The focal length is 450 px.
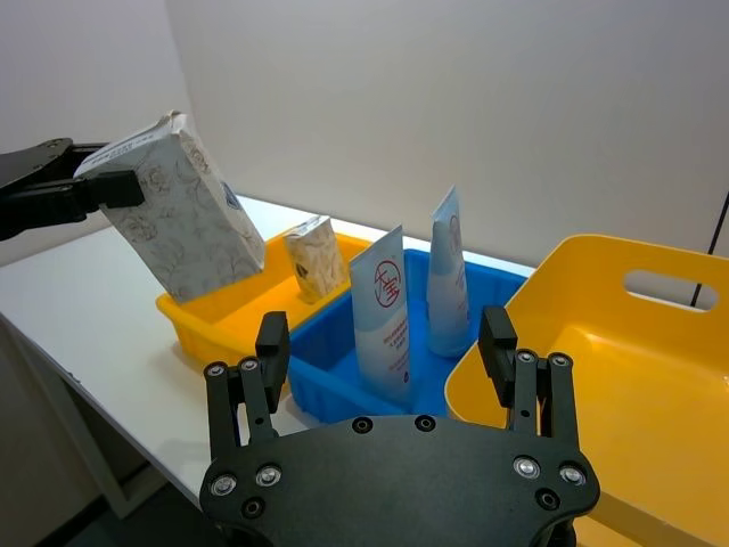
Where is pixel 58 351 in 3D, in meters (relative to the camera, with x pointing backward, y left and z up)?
(-0.532, 0.370, -0.097)

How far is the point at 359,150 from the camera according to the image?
70.3 centimetres

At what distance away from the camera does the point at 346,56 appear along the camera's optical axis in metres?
0.63

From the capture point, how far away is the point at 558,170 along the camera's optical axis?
1.720ft

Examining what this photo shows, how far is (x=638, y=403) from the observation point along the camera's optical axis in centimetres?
38.1

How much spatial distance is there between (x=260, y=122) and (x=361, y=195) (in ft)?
0.80

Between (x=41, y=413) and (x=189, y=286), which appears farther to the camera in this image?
(x=41, y=413)

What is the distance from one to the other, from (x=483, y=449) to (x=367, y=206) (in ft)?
2.16

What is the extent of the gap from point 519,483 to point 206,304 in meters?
0.49

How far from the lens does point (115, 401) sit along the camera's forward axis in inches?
17.98

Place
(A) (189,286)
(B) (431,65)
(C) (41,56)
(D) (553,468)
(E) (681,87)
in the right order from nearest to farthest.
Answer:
(D) (553,468) < (A) (189,286) < (E) (681,87) < (B) (431,65) < (C) (41,56)

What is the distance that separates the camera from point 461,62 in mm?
533

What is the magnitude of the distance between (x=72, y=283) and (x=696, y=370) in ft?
2.60

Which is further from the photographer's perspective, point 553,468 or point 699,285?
point 699,285

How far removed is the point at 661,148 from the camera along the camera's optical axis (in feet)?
1.47

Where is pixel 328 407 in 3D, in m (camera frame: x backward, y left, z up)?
(-0.382, 0.032, -0.117)

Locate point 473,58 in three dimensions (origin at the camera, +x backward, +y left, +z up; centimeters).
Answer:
(-52.2, -12.5, 24.9)

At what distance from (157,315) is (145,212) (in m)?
0.38

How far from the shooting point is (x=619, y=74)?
0.44 metres

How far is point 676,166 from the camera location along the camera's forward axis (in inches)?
17.67

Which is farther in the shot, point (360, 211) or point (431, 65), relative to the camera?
point (360, 211)

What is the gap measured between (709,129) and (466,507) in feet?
1.56

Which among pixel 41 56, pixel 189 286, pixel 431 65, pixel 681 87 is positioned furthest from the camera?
pixel 41 56
